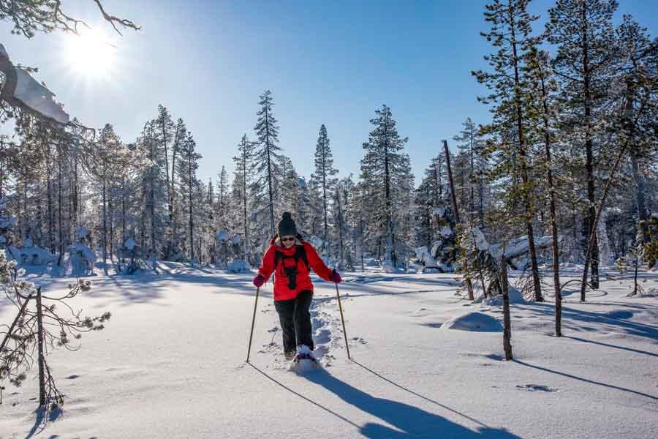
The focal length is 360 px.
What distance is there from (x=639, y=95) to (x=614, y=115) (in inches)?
20.8

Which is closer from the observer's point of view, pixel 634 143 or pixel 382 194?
pixel 634 143

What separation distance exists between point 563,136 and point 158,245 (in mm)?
37400

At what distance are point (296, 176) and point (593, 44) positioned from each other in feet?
117

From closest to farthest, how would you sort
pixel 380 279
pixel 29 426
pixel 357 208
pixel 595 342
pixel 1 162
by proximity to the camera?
1. pixel 29 426
2. pixel 1 162
3. pixel 595 342
4. pixel 380 279
5. pixel 357 208

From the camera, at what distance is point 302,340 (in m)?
4.38

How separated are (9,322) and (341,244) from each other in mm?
38592

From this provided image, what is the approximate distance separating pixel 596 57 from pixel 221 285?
63.5 feet

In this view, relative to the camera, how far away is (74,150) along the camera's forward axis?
173 inches

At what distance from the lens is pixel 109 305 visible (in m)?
11.0

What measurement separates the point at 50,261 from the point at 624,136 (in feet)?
138

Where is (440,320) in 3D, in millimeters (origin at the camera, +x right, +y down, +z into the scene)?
(2260, 2038, 7344)

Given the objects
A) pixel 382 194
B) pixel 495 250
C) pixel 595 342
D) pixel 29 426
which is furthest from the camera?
pixel 382 194

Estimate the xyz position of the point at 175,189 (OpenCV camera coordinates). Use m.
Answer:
(-17.07, -3.30, 40.38)

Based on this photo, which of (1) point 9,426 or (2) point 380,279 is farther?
(2) point 380,279

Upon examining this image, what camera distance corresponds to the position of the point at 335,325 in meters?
6.82

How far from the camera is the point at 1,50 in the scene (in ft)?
12.0

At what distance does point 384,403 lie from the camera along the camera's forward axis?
3.05 metres

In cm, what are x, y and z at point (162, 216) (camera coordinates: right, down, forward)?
(-1713, -34, 3731)

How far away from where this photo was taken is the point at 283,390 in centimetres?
342

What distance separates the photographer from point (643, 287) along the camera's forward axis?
11.7m

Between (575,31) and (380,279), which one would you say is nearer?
(575,31)

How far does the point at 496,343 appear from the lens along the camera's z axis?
4.99m
